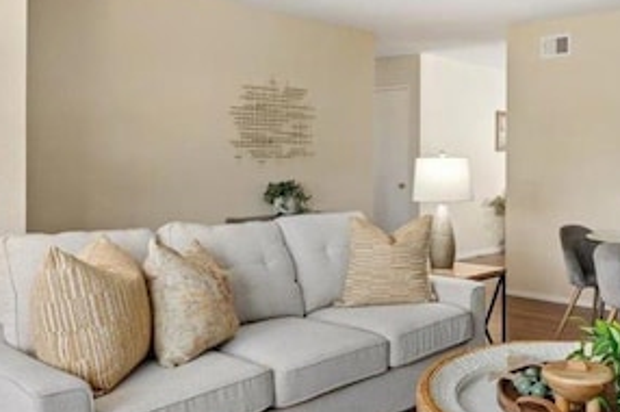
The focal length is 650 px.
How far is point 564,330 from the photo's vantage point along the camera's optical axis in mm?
4227

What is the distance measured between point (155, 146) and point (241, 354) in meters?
2.56

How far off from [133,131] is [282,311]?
2.17 m

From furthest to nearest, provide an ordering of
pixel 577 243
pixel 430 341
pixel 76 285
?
pixel 577 243, pixel 430 341, pixel 76 285

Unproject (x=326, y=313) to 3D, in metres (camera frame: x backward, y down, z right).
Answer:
(-3.06, 0.48, 0.09)

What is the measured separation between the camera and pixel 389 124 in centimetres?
755

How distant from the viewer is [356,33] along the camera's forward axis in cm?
584

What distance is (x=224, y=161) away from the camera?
5084 mm

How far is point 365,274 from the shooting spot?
10.3ft

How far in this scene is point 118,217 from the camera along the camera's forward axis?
15.3ft

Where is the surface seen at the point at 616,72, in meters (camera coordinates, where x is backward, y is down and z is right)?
(-4.64, -1.02, 2.35)

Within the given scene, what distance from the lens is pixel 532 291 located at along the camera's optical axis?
5344 mm

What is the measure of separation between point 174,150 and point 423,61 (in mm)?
3426

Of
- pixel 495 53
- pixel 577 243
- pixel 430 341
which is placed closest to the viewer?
pixel 430 341

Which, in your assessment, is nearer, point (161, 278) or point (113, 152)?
point (161, 278)

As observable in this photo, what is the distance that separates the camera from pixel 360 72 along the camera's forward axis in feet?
19.3

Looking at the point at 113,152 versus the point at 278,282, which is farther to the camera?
the point at 113,152

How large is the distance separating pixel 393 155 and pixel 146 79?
3.52m

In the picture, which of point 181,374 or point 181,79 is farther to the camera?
point 181,79

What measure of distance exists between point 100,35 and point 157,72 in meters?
0.42

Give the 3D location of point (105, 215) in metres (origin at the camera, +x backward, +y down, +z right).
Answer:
(-4.61, 0.05, -1.28)

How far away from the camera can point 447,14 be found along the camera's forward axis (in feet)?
16.6

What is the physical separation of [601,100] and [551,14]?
795mm
